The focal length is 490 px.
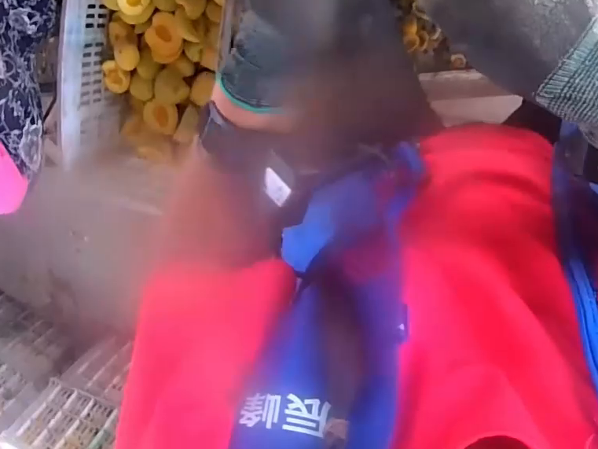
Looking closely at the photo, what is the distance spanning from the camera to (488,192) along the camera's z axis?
13.88 inches

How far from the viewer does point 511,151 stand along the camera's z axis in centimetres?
40.4

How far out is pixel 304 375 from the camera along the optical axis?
0.23 meters

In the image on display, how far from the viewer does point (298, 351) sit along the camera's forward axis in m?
0.24

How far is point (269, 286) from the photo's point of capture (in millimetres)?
296

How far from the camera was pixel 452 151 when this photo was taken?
0.42 meters
